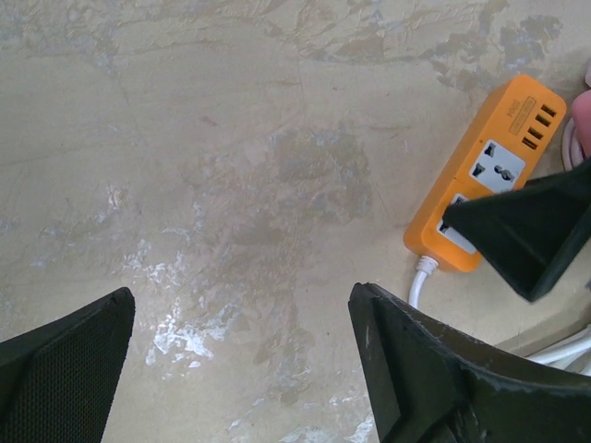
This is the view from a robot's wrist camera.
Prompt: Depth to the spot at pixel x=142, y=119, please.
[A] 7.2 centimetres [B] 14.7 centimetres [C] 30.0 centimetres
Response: [C]

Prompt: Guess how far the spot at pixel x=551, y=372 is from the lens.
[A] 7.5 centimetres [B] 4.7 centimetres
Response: [A]

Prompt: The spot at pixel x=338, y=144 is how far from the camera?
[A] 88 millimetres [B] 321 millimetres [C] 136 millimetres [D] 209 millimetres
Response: [B]

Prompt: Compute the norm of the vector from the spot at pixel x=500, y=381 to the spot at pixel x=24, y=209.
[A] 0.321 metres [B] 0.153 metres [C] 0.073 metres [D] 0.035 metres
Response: [A]

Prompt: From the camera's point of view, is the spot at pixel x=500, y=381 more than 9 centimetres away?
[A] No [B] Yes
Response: [A]

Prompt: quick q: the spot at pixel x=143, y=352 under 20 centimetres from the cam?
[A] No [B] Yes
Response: [A]

